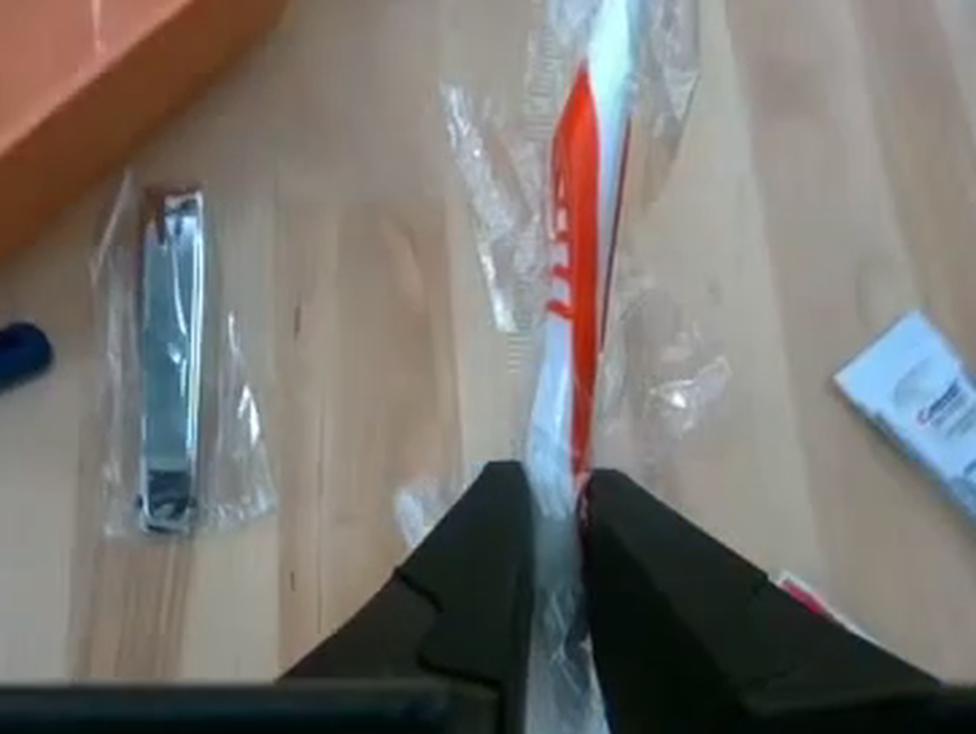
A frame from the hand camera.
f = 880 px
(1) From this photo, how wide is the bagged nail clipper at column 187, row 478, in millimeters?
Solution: 32 millimeters
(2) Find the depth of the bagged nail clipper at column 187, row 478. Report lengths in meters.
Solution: 0.19 meters
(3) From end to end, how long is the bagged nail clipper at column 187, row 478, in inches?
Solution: 3 inches
